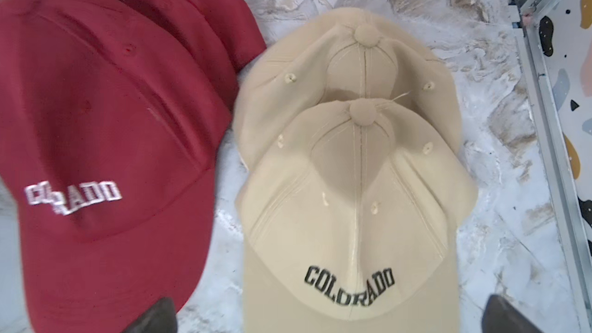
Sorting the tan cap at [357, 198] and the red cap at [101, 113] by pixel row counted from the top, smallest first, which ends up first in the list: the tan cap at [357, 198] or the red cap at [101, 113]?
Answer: the red cap
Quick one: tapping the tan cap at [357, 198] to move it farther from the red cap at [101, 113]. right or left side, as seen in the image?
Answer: left
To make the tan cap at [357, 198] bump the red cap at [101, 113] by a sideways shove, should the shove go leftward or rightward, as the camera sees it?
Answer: leftward
